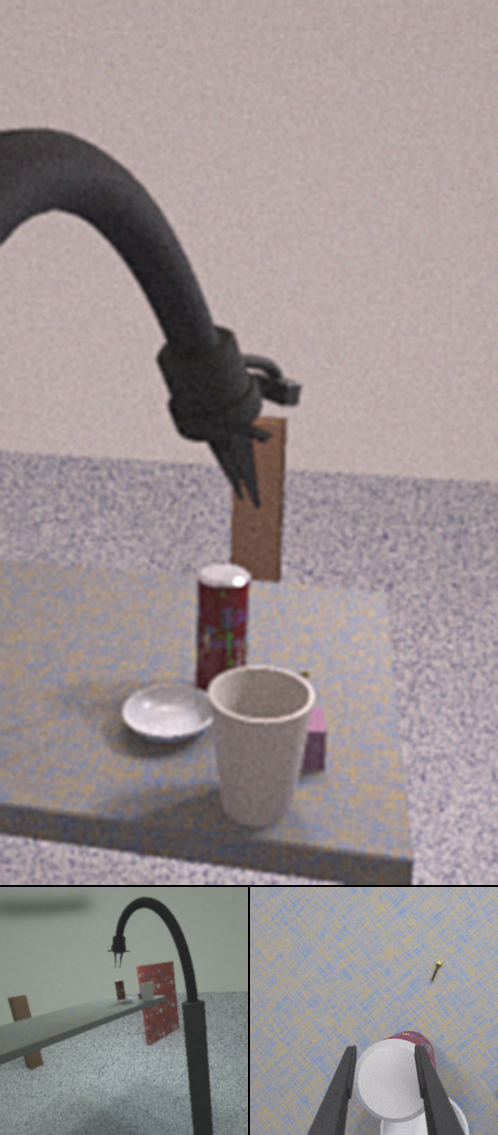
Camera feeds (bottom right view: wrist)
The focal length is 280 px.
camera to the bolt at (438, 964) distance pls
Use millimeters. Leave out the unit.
295
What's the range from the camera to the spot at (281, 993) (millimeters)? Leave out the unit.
335
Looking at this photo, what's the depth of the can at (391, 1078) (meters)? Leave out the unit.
0.172
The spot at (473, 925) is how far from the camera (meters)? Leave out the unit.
0.294
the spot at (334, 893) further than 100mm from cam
Yes.
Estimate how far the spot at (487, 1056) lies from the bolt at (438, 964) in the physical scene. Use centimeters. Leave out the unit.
10.8
